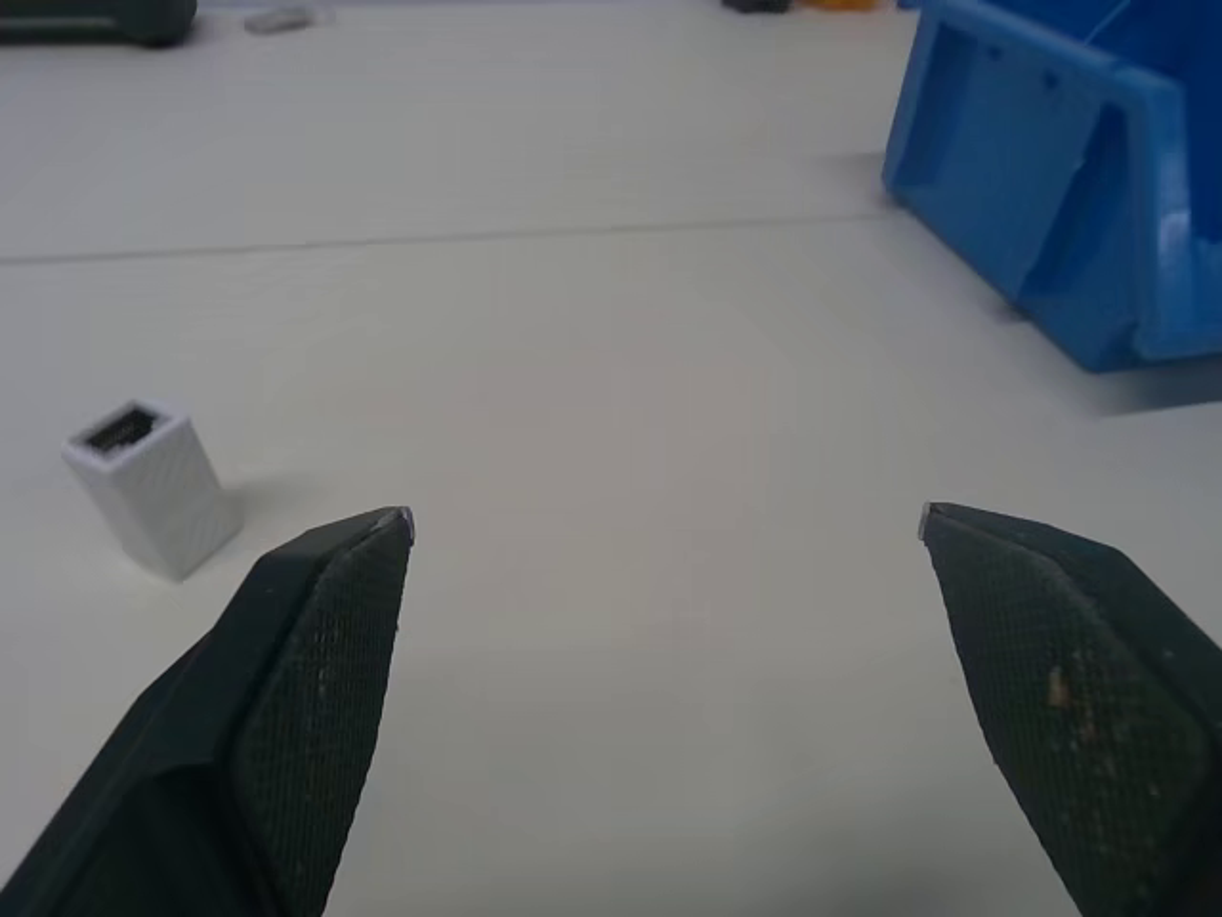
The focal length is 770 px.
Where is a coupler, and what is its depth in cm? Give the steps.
Position in the image: (149, 486)
Endpoints: (110, 415), (207, 559)
Apparent span = sqrt((207 - 110)^2 + (559 - 415)^2) = 174 px
Actual span: about 4.2 cm
Depth = focal length * actual span / apparent span = 770 * 4.2 / 174 = 18.6 cm
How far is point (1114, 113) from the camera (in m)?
0.247
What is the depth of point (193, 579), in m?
0.194
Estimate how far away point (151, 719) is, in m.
0.061
